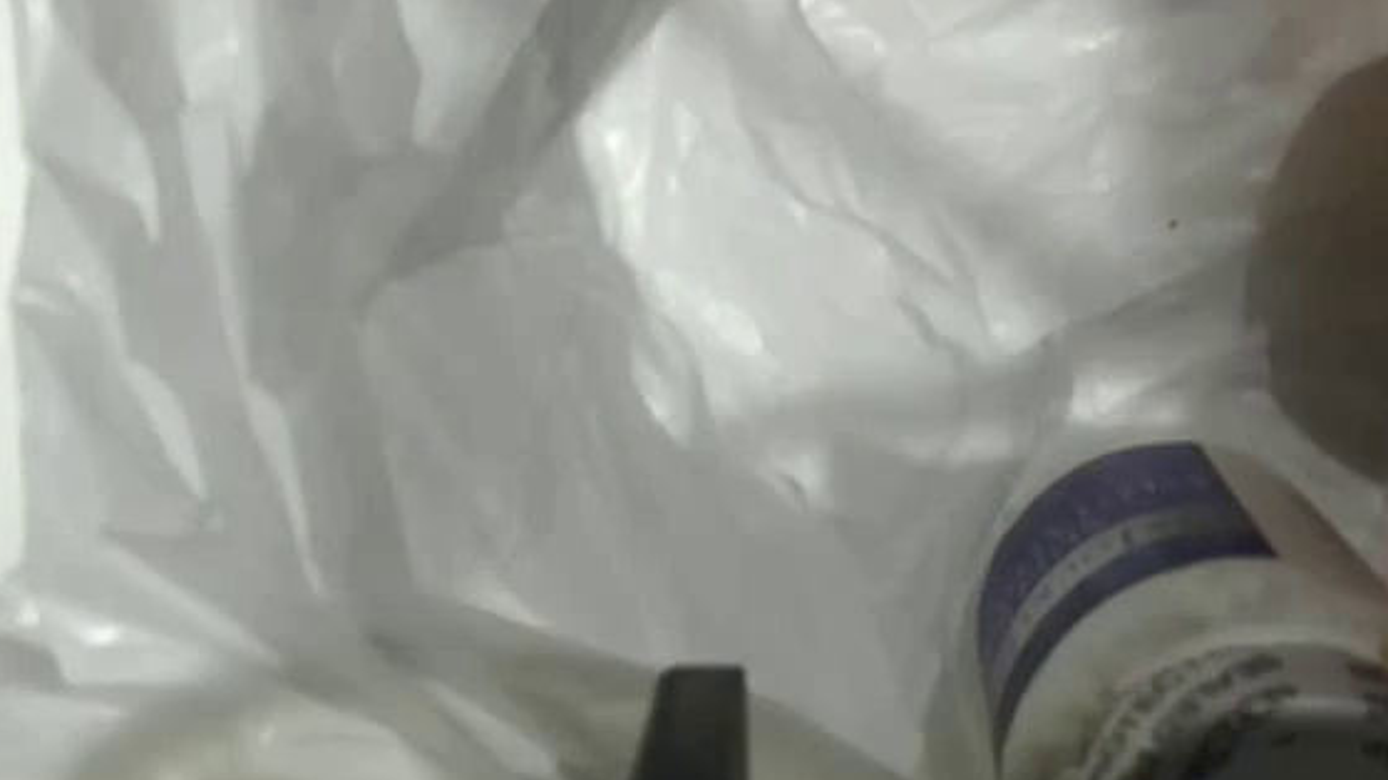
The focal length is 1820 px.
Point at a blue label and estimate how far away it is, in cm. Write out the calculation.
Position in the image: (1143, 515)
Edge pixels: (977, 644), (1223, 479)
Span in the image = sqrt((1223 - 977)^2 + (644 - 479)^2) = 296 px
True span ≈ 3.1 cm
Depth = focal length * true span / span in the image = 1820 * 3.1 / 296 = 19.1 cm
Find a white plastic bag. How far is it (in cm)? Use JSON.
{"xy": [703, 130], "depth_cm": 21.5}
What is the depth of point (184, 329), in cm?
15.9
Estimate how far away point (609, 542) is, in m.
0.216
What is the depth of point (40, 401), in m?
0.159
